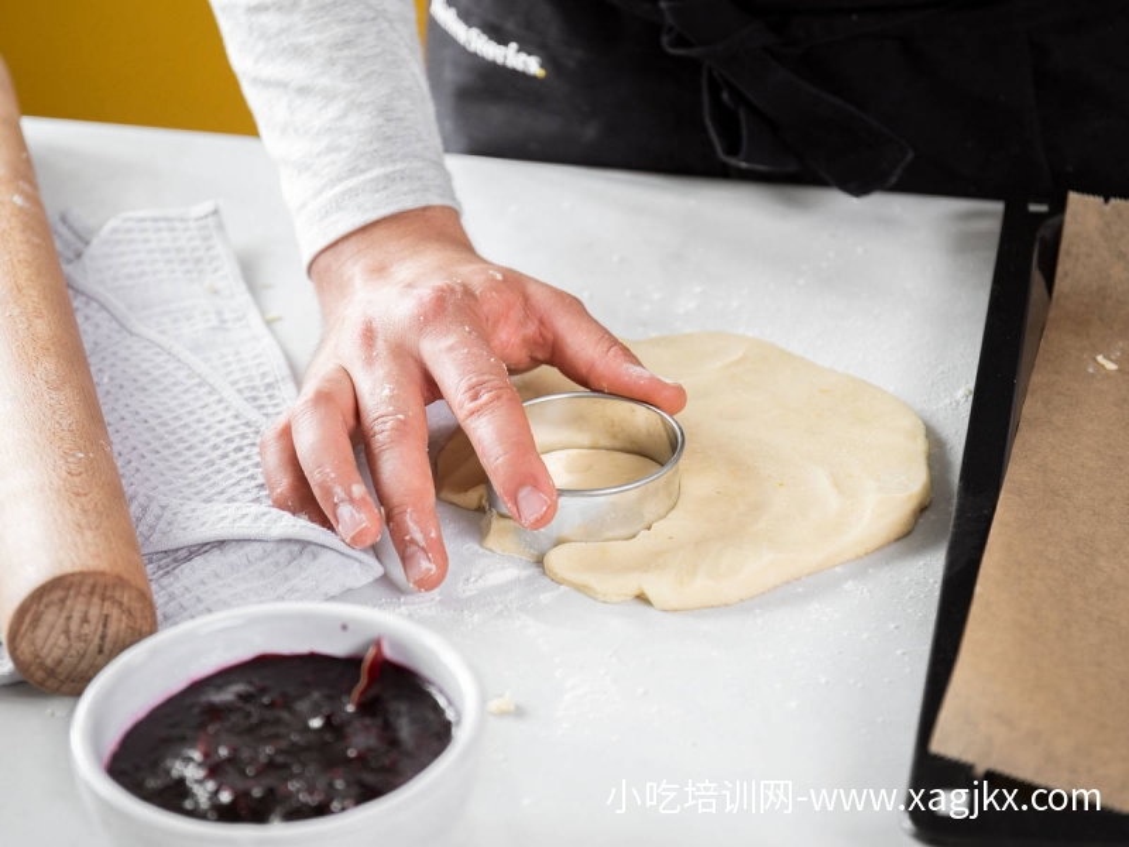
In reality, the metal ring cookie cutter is 8 centimeters wide.
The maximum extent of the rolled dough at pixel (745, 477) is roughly 22 centimeters.
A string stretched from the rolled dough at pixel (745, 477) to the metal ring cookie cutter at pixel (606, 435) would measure 7 centimeters.
